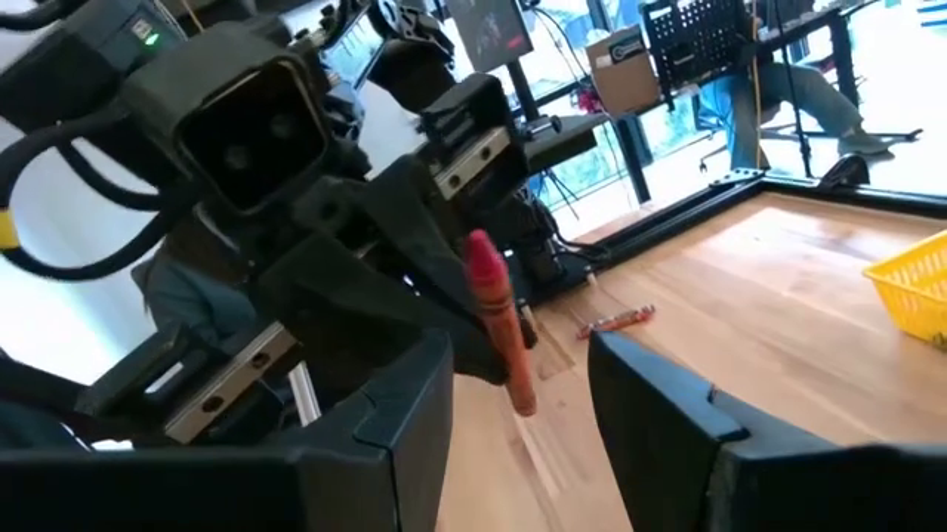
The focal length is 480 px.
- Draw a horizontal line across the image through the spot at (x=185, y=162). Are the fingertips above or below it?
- below
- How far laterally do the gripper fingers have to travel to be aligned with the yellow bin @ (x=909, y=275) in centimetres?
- right 34.3 cm
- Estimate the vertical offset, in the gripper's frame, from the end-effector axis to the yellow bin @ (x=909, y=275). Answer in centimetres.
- down 9.1 cm
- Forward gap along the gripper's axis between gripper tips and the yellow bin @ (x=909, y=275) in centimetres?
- about 27.1 cm
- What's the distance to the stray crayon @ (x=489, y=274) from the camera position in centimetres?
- about 10.4 cm
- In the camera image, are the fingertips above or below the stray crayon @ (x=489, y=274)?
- below
